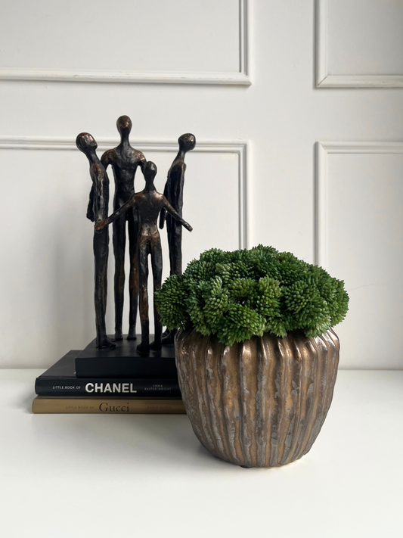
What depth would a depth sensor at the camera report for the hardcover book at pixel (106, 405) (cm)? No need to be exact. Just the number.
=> 73
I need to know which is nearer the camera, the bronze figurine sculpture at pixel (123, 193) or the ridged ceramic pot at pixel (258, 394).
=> ridged ceramic pot
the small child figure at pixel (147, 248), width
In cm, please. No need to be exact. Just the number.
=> 11
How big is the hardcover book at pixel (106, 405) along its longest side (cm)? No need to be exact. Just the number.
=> 17
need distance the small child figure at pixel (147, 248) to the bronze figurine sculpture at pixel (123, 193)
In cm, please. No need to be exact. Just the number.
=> 10
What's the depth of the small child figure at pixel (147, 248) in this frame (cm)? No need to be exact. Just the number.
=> 73
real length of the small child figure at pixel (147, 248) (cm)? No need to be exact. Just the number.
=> 22
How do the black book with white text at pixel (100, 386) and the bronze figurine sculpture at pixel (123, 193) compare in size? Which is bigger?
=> bronze figurine sculpture
